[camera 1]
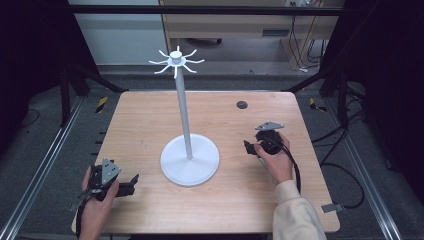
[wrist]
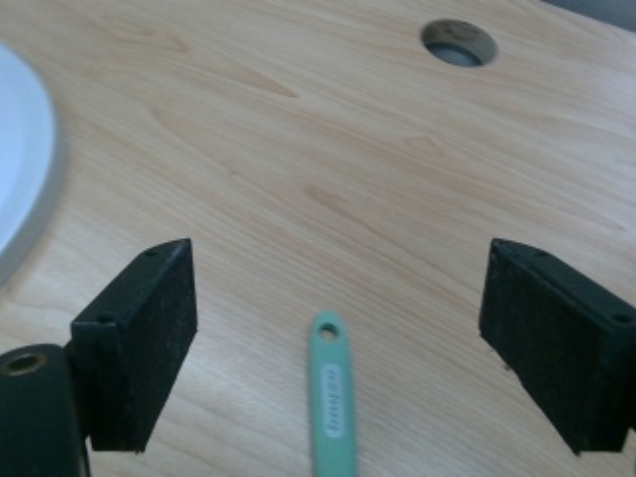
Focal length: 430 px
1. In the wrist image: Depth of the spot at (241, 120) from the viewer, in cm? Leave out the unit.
22.0
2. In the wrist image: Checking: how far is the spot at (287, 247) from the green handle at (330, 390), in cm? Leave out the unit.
6.2
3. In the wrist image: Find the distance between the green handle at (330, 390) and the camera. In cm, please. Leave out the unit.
15.1
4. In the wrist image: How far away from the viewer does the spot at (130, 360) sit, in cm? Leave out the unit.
6.6
